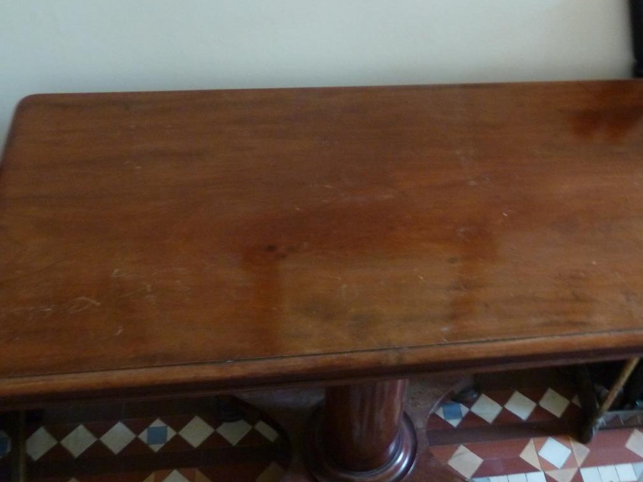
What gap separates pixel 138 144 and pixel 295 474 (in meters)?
0.75

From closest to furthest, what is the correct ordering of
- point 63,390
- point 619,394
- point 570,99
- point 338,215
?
point 63,390
point 338,215
point 570,99
point 619,394

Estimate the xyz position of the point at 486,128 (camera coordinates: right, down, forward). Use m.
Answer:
(0.28, -0.19, 1.13)

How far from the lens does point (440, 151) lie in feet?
3.57

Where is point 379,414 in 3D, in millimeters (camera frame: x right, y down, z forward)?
(111, 330, 1285)

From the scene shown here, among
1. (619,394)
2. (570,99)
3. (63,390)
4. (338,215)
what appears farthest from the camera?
(619,394)

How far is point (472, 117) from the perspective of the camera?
1.15 meters

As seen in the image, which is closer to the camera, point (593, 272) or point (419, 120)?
point (593, 272)

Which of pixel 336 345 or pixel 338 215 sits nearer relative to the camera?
pixel 336 345

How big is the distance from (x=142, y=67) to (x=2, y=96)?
0.26 m

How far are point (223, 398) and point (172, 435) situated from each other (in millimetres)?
144

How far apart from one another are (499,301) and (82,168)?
0.64 m

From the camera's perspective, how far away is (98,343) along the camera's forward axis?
827 mm

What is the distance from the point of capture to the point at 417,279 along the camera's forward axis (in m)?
0.89

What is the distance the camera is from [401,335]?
2.72 feet

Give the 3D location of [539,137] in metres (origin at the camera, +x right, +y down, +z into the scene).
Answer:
(0.36, -0.17, 1.11)

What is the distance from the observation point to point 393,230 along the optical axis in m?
0.96

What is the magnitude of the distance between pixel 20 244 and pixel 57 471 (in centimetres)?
80

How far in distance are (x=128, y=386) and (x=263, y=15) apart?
2.34 ft

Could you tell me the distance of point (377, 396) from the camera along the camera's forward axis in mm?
1244

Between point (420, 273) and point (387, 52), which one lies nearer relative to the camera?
point (420, 273)

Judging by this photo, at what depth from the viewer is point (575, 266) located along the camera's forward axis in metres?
0.91

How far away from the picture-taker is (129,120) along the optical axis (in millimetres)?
1139
